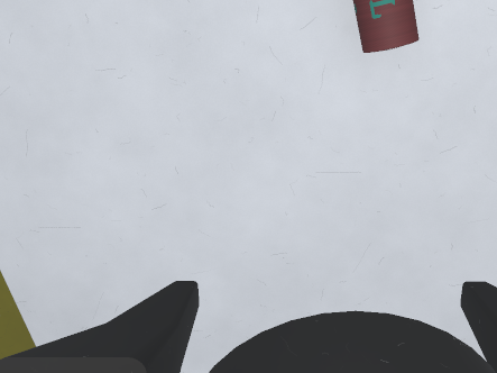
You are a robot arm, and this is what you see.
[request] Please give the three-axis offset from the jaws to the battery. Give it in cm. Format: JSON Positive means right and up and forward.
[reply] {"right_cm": 3.7, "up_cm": 8.2, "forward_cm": 14.7}
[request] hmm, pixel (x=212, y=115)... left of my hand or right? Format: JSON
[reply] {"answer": "left"}
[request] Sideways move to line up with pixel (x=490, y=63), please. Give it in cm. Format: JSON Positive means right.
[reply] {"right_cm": 11.2}
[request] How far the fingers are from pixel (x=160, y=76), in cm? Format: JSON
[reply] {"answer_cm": 21.0}
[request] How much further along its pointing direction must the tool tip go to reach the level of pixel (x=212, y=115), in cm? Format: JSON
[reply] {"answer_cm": 18.1}
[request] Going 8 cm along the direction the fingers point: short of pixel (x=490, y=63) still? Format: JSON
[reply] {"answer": true}
